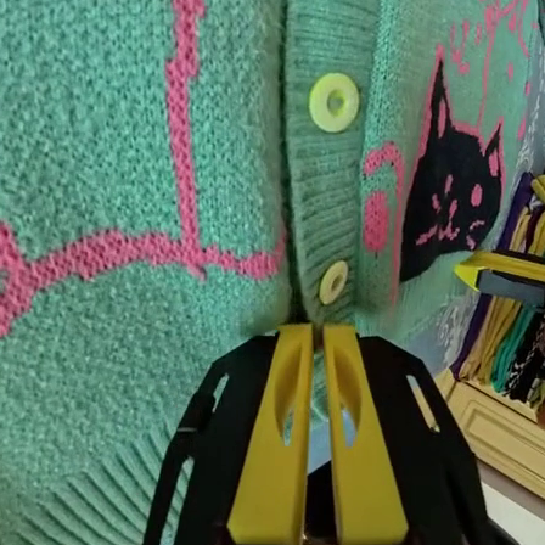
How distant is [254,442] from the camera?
75 mm

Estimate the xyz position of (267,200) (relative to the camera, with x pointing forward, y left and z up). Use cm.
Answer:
(11.4, 0.2, 2.4)

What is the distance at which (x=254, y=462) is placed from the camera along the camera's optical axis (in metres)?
0.07

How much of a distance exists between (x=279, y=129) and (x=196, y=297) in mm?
61

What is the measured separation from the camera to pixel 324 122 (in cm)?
11.9

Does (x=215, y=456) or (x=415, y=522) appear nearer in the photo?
(x=415, y=522)

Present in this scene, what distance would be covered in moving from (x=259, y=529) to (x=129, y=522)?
0.11 meters

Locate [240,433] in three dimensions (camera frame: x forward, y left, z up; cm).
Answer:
(7.7, 0.9, -3.9)

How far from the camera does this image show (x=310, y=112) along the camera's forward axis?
11.4 centimetres

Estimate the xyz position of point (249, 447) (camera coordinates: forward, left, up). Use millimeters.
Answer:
(74, 6, -40)

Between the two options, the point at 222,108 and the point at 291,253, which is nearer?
the point at 222,108

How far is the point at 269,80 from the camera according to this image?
9.8cm

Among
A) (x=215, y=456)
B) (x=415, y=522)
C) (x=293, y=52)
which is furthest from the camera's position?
(x=293, y=52)

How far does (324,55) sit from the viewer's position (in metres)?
0.11

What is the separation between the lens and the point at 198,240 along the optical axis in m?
0.11

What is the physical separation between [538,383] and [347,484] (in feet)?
1.99

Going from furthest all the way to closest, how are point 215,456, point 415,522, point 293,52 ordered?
1. point 293,52
2. point 215,456
3. point 415,522

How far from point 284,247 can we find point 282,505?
0.295ft

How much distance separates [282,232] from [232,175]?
1.24 inches

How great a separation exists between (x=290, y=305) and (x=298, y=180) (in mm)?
53

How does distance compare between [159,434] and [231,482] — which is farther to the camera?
[159,434]

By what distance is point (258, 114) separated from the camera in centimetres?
10.0

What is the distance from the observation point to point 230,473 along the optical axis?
0.220 ft
